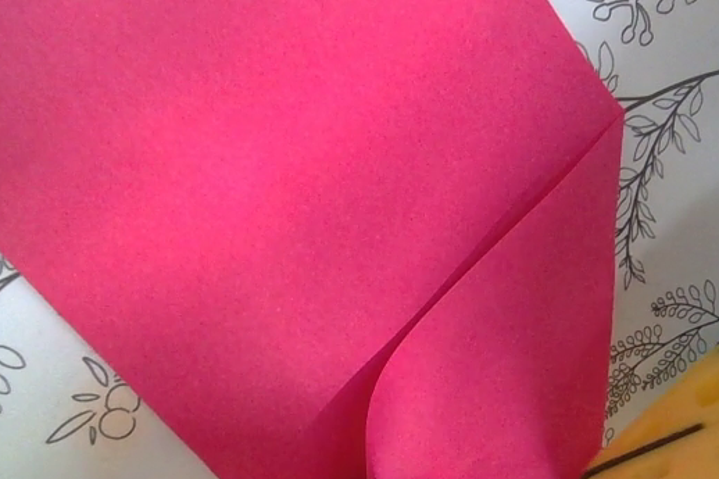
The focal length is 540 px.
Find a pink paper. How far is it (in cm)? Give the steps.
Location: (244, 178)
Opposite edges: (11, 260), (611, 260)
Apparent span = 611 - 11 = 600 px
Physical span ~ 10.2 cm
Depth = focal length * physical span / apparent span = 540 * 10.2 / 600 = 9.2 cm
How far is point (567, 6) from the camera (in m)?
0.10
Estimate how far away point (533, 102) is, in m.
0.10
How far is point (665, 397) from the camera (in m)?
0.10
